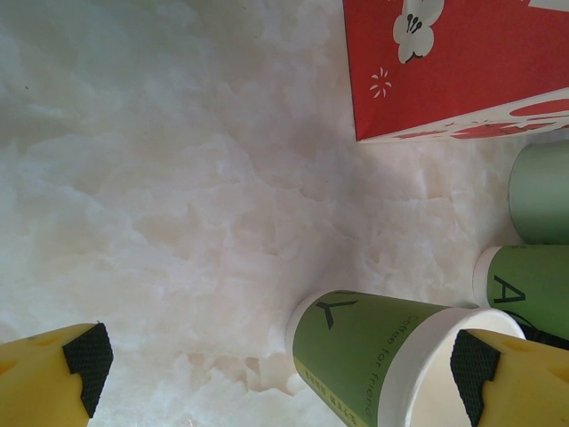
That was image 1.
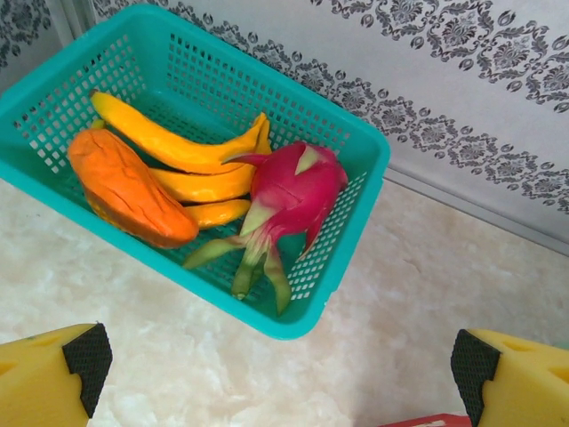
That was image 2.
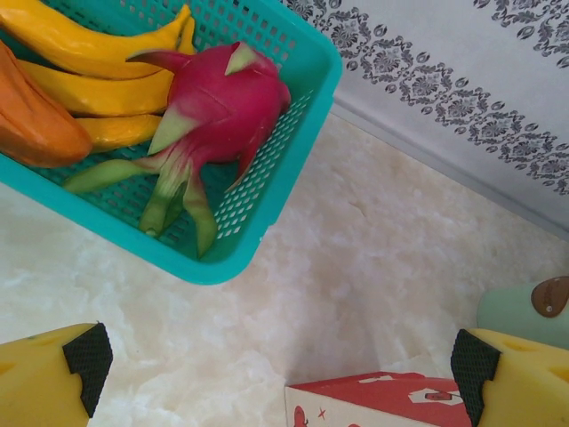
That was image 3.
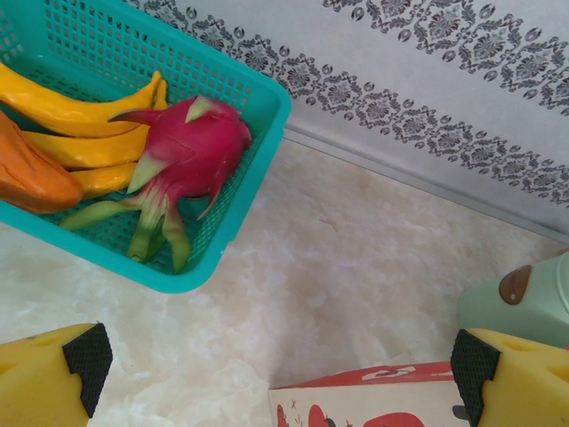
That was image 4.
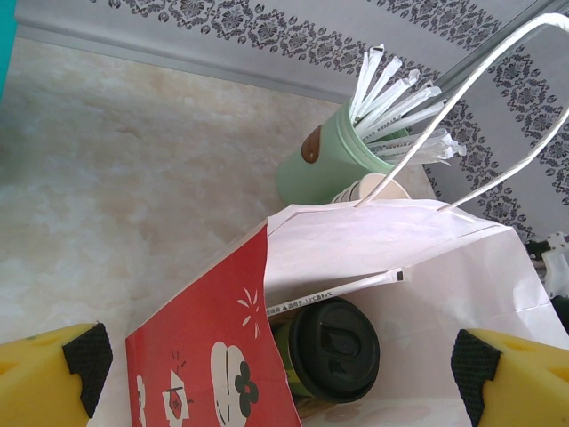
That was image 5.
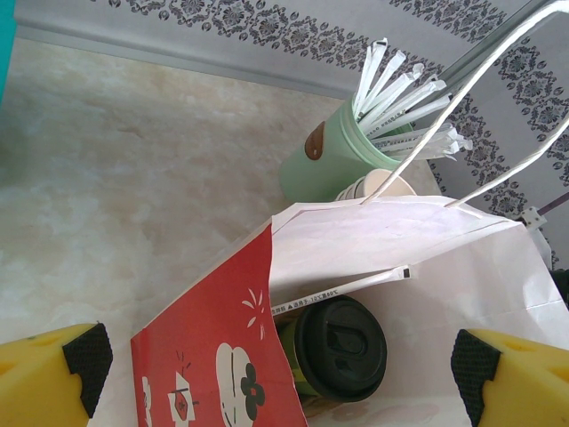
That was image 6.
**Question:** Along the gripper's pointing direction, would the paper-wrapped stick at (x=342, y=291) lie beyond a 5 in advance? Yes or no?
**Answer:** Yes

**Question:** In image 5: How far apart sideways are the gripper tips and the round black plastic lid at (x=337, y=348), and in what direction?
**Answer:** Right 1.8 in

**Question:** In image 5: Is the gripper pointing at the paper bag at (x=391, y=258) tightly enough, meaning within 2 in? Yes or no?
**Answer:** No

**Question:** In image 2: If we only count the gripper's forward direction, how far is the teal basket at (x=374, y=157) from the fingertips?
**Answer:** Around 12.7 in

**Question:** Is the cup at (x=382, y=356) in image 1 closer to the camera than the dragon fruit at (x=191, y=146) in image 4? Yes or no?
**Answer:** Yes

